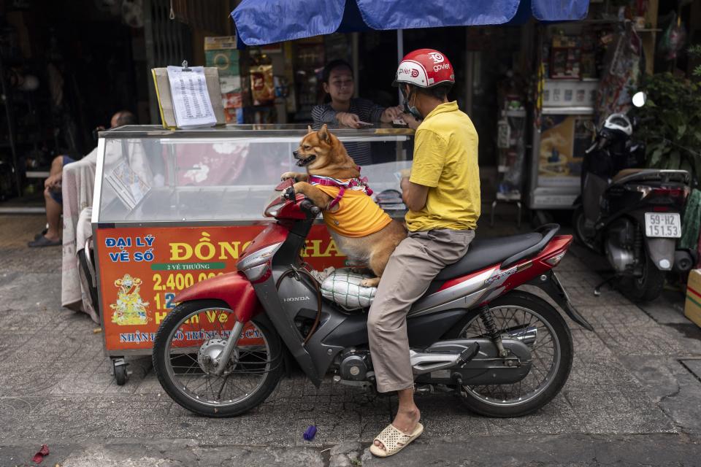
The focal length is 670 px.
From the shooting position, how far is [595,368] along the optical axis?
437 cm

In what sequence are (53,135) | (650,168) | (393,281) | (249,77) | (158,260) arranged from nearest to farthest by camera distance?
(393,281)
(158,260)
(650,168)
(249,77)
(53,135)

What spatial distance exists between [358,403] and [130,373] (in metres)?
1.51

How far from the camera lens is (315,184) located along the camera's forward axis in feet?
11.4

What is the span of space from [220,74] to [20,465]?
4278 mm

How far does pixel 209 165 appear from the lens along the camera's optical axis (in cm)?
431

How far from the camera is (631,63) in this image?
6.70 m

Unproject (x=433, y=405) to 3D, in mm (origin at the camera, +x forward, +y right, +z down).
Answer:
(3943, 485, 1006)

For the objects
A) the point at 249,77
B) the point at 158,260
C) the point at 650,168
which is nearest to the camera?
the point at 158,260

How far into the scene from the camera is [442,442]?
11.8 feet

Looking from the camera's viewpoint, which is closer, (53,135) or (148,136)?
(148,136)

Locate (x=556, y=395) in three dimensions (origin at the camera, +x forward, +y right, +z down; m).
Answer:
(3.81, 1.16, 0.92)

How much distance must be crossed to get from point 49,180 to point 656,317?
18.8 feet

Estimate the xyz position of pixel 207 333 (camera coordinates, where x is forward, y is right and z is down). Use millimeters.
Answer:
(4113, -871, 613)

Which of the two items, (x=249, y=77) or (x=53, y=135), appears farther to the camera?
(x=53, y=135)

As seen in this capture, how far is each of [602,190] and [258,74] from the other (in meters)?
3.75

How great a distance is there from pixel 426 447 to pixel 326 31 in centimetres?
264

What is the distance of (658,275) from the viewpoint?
17.1 ft

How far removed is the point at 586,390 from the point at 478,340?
0.97 metres

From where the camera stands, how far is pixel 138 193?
4293 mm

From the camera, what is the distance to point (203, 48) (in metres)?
7.72

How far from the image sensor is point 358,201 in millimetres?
3531

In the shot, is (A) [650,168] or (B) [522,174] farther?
(B) [522,174]
